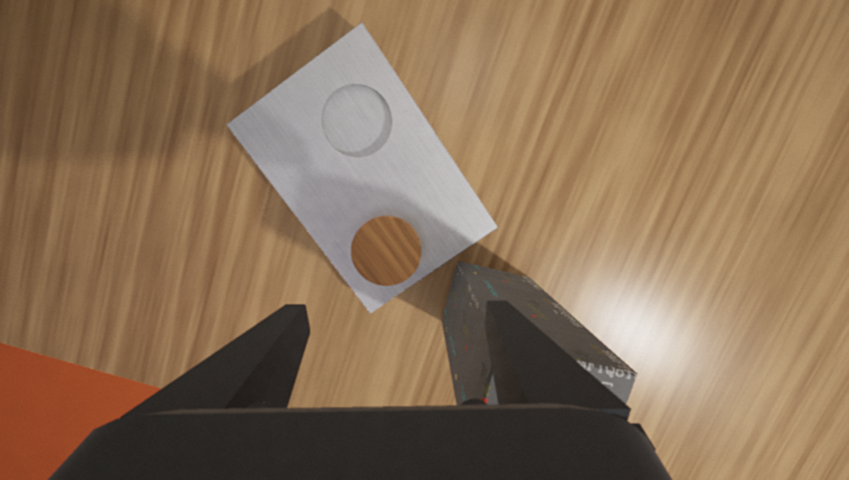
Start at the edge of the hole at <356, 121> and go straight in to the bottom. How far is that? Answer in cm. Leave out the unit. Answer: 0.5
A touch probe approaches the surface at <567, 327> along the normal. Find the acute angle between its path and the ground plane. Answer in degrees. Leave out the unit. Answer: 0
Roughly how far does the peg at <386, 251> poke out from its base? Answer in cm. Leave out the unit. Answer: 0.7
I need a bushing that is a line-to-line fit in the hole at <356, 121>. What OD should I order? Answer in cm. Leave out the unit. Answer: 3.7
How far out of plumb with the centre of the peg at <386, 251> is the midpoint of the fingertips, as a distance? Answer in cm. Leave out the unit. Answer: 1.1
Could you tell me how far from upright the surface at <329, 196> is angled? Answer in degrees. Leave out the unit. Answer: 90
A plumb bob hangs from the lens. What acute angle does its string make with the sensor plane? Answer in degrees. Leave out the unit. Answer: 80
